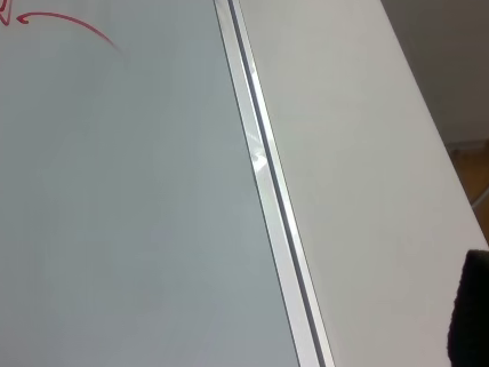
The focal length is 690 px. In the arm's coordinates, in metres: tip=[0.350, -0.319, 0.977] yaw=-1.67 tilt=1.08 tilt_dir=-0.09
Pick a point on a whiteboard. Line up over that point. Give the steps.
Whiteboard: pixel (37, 181)
Spot straight below the gripper: below the picture
Error right in the picture ≈ -0.080 m
Error up in the picture ≈ 0.215 m
Picture right, in the arm's axes = (cos(yaw), sin(yaw)) = (cos(-1.67), sin(-1.67)) = (-0.099, -0.995)
Picture up, in the arm's axes = (-sin(yaw), cos(yaw)) = (0.995, -0.099)
Move = error right × picture right + error up × picture up = -0.080 × (-0.099, -0.995) + 0.215 × (0.995, -0.099) = (0.222, 0.058) m
Goal = tip + move = (0.350, -0.319) + (0.222, 0.058) = (0.572, -0.261) m
Length of the move = √(0.222² + 0.058²) = 0.229 m
Lined up to begin with (within 0.02 m)? 0.229 ≥ 0.02, so no
